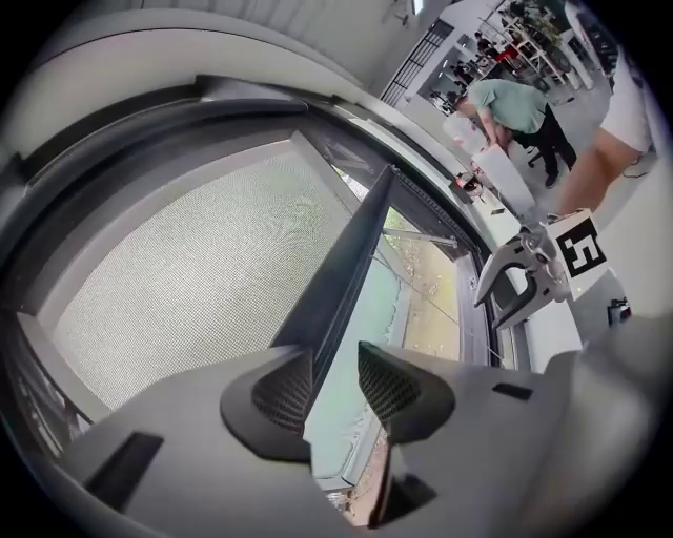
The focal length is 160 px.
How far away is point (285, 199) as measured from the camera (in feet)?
1.29

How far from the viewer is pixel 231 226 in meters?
0.28

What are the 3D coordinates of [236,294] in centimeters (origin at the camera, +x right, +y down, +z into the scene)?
(-17.9, 5.0, 25.9)

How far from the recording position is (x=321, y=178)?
1.712 feet

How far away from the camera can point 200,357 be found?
7.43 inches

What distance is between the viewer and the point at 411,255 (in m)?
0.66

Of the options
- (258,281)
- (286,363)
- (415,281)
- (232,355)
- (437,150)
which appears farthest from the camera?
(437,150)

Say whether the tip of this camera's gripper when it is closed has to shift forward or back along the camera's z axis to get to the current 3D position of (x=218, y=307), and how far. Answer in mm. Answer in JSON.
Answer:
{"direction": "forward", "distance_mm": 123}

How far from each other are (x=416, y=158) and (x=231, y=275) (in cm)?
224.3

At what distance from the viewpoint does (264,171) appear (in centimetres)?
36.6

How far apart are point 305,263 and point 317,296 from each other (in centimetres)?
25.8

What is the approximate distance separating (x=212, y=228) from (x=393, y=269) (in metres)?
0.65

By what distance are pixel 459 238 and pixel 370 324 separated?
0.44 metres

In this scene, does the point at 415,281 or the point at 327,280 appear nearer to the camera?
the point at 327,280

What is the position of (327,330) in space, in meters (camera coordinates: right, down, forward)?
(-0.006, 0.052, 0.124)

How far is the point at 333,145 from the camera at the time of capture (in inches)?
17.84

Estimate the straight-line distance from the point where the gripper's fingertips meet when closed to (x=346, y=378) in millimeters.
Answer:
343

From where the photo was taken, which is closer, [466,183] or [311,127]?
[311,127]

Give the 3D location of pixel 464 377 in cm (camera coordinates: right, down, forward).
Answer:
(5.2, 4.4, 4.5)

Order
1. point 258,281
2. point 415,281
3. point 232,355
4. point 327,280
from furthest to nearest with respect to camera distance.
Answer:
point 415,281, point 258,281, point 232,355, point 327,280

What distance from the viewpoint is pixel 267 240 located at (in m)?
0.33

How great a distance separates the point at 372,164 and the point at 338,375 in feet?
2.03

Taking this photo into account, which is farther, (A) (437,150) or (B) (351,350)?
(A) (437,150)

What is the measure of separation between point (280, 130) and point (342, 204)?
0.32 m

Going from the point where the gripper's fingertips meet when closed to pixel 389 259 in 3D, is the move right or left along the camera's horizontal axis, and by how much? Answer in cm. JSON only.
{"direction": "right", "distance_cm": 22.4}

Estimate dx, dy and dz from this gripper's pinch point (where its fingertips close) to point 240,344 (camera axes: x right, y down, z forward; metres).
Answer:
(-0.174, 0.082, 0.129)

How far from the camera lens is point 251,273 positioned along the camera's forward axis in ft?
0.95
